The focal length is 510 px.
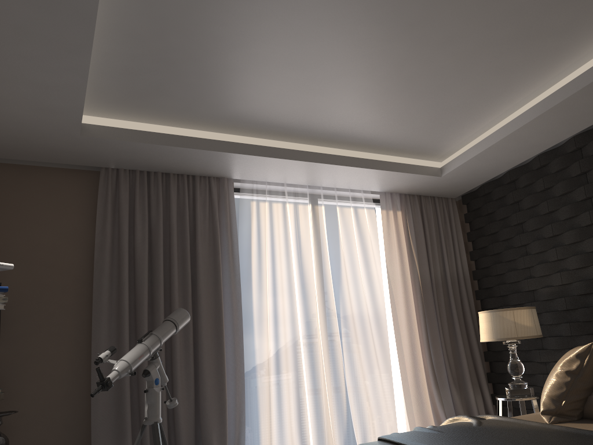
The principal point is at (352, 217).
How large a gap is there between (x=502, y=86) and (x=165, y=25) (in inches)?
84.6

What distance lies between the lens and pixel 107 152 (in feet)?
11.5

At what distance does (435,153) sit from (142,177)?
2476 millimetres

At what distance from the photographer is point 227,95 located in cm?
324

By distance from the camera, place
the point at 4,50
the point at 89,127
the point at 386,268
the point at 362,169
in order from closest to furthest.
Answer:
the point at 4,50
the point at 89,127
the point at 362,169
the point at 386,268

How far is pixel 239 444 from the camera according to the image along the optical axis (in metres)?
3.70

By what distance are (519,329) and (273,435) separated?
2.06 m

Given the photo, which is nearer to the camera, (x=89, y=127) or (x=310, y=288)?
(x=89, y=127)

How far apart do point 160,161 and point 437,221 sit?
111 inches

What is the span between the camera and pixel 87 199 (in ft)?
12.3

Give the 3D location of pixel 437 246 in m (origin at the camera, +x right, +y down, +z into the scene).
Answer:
(0.88, 0.30, 5.25)

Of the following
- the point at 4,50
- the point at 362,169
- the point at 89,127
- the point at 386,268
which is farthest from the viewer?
the point at 386,268

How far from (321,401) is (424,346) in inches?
44.0

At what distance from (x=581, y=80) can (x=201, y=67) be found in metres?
2.30

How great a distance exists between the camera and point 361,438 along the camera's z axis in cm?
434

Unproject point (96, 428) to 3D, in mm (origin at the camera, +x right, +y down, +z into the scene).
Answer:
(-1661, 1370, 3308)

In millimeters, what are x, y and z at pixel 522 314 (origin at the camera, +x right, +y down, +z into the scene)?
(1249, 711, 3742)

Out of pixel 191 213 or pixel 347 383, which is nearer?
pixel 191 213

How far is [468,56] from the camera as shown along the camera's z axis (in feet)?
9.96

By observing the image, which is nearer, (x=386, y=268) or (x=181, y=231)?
(x=181, y=231)

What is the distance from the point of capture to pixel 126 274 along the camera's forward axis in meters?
3.61

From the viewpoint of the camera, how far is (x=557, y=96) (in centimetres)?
336

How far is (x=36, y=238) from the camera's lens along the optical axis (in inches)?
139
